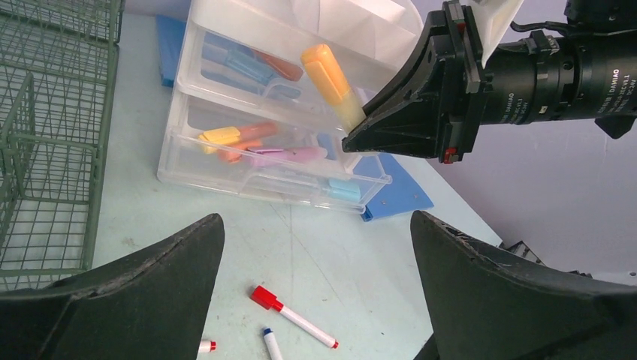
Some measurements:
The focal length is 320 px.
Compared with the fingertips, the purple highlighter @ x=301, y=155 sits off to the side by 1.9 cm to the left.
The TCP must translate sideways to align with the orange highlighter @ x=230, y=135, by 9.2 cm to the left.
The yellow highlighter @ x=321, y=67 sits 12.7 cm from the gripper's fingertips.
To grasp the red-capped marker @ x=264, y=298, the jaws have to slide left.
Measured along the approach axis, the fingertips are short of the red-capped marker @ x=264, y=298 by 3.7 cm.
